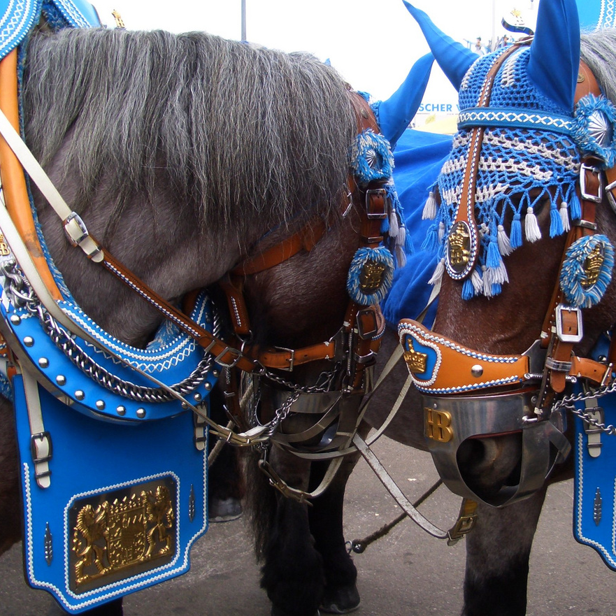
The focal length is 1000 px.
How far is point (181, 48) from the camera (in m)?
2.27
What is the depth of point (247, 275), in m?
2.33
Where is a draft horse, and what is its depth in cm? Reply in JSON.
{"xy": [524, 287], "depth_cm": 211.0}
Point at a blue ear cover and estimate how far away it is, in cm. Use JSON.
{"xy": [556, 40], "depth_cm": 208.7}
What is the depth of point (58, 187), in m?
2.14
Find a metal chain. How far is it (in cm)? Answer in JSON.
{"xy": [86, 361], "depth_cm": 207.9}
